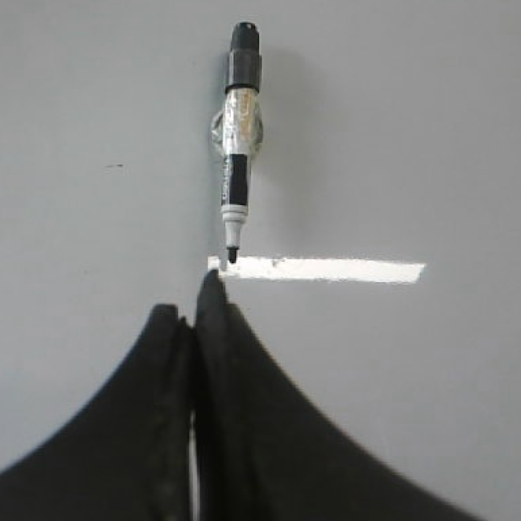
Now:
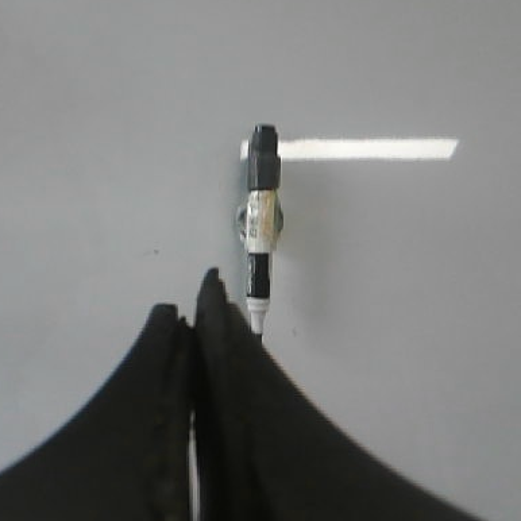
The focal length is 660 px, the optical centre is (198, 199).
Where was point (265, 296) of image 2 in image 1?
[242, 203]
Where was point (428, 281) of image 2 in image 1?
[424, 208]
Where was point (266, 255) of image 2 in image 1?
[244, 158]
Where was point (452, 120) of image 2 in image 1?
[443, 40]
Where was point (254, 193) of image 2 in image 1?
[232, 92]
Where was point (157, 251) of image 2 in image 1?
[119, 165]
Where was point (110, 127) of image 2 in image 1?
[74, 30]
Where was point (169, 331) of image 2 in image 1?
on the gripper
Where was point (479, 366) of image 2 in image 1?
[486, 307]
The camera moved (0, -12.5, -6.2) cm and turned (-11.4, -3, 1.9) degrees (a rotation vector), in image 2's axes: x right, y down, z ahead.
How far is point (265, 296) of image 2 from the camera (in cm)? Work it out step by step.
In image 1: (242, 203)
Lens distortion: small
With the camera's turn undone = (242, 203) rotated by (11.4, 3, -1.9) degrees = (276, 68)
Disparity in y = 68 - 296 = -228 px
Pixels from centre = 68 - 199 = -131 px
Depth = (focal length * move down - pixels from centre * move ahead) / disparity = (660 * (-12.5) - (-131) * (-6.2)) / (-228) = (-8250 - 812.2) / (-228) = -9062.2 / (-228) = 39.7 cm
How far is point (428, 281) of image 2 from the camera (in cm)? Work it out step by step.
In image 1: (424, 208)
Lens distortion: small
With the camera's turn undone = (424, 208) rotated by (11.4, 3, -1.9) degrees = (466, 66)
Disparity in y = 66 - 281 = -215 px
Pixels from centre = 66 - 199 = -133 px
Depth = (focal length * move down - pixels from centre * move ahead) / disparity = (660 * (-12.5) - (-133) * (-6.2)) / (-215) = (-8250 - 824.6) / (-215) = -9074.6 / (-215) = 42.2 cm
